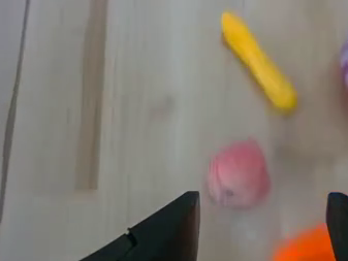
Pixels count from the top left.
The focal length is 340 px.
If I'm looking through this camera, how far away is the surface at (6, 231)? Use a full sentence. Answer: The distance between the lens and the surface at (6, 231) is 6.5 inches.
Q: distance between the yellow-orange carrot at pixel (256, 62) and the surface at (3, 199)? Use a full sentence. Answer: The surface at (3, 199) lies at a distance from the yellow-orange carrot at pixel (256, 62) of about 5.5 inches.
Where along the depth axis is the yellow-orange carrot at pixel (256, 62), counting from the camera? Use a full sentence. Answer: Seen from the camera, the yellow-orange carrot at pixel (256, 62) lies at a depth of 6.9 inches.
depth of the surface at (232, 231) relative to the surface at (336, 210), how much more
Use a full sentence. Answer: In this image, the surface at (232, 231) is behind the surface at (336, 210) by roughly 2.5 inches.
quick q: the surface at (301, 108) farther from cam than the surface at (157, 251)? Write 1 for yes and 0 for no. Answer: 1
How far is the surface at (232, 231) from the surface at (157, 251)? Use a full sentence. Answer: The actual distance between the surface at (232, 231) and the surface at (157, 251) is close to 3.8 inches.
